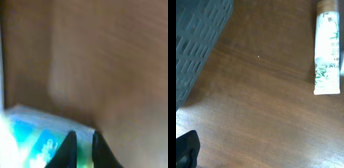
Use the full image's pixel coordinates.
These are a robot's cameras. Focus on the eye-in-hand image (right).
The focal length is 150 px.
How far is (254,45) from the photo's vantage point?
0.379 meters

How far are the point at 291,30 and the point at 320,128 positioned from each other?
0.840 ft

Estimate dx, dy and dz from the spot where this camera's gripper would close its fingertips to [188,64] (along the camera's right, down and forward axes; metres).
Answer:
(-0.147, -0.072, 0.213)

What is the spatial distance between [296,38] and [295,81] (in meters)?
0.107

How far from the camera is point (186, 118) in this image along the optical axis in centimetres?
40.6

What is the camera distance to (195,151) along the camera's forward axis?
9.7cm

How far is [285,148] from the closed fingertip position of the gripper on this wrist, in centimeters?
32.2

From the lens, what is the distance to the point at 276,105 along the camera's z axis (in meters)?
0.380

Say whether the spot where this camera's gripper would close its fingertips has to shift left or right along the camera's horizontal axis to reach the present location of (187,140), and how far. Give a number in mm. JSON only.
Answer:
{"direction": "left", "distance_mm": 49}

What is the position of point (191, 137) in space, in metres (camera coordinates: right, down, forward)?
(-0.040, 0.032, 0.093)

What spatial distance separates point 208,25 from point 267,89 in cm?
19.0

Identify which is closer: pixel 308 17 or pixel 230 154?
pixel 308 17

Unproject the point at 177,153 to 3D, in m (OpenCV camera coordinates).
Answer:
(-0.042, 0.036, 0.082)

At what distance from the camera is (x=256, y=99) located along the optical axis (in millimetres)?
385

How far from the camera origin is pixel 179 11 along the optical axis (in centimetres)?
20.6

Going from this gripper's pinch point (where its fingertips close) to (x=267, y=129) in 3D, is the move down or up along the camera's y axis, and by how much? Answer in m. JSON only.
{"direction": "down", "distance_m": 0.082}

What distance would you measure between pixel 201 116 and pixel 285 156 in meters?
0.239

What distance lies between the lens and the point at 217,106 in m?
0.396

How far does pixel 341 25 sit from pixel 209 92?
1.206 feet

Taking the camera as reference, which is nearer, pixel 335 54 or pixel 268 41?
pixel 335 54

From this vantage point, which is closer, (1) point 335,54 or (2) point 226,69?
(1) point 335,54

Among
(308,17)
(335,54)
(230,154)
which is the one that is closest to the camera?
(335,54)

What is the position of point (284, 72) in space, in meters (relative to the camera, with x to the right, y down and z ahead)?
(0.061, -0.028, 0.374)

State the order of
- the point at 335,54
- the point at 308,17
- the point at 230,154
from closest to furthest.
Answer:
the point at 335,54, the point at 308,17, the point at 230,154

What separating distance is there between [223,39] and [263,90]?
160mm

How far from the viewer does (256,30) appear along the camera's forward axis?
37.7 centimetres

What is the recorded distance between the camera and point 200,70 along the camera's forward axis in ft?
1.274
